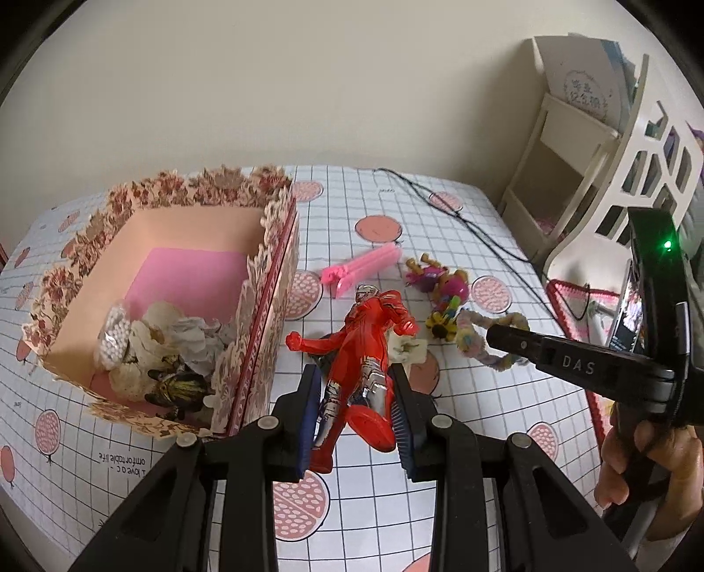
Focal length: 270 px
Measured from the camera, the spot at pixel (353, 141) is 46.7 centimeters away.
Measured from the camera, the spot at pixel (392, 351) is 21.9 centimeters away.
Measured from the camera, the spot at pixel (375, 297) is 16.4 centimeters away.
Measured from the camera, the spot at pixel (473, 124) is 42.5 centimeters away.
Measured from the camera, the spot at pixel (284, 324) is 27.1 centimeters away.
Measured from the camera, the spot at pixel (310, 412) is 9.0 centimeters away.
